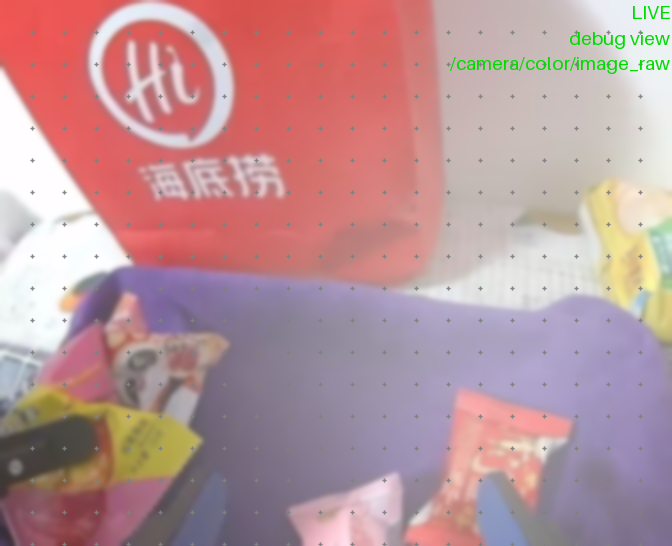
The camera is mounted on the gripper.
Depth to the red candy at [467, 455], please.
about 0.162 m
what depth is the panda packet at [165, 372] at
about 0.190 m
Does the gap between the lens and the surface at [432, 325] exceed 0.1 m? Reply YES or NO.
YES
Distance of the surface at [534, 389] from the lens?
about 0.177 m
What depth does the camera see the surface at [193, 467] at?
about 0.198 m
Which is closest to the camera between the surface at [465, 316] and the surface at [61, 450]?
the surface at [61, 450]
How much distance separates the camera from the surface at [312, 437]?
about 0.197 m
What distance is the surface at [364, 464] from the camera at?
about 0.182 m
